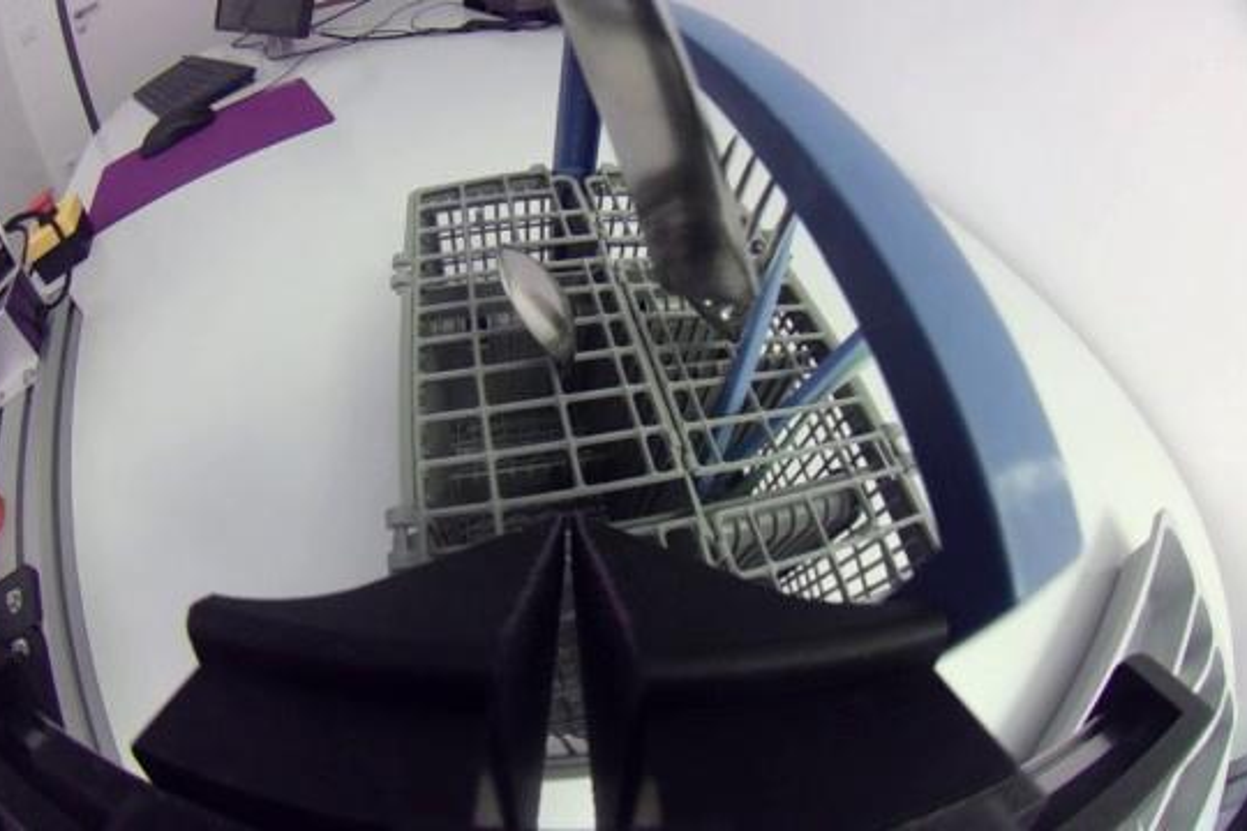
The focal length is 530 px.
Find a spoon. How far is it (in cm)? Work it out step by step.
Location: (532, 301)
Endpoints: (502, 247), (571, 350)
Size in pixels = sqrt((571 - 502)**2 + (350 - 247)**2) = 124 px
Physical size ~ 3.3 cm
Depth = focal length * physical size / size in pixels = 530 * 3.3 / 124 = 14.1 cm
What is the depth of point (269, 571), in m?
0.221
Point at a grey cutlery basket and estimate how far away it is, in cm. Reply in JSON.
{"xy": [414, 347], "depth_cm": 14.5}
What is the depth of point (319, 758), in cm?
3.3
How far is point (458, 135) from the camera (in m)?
0.495
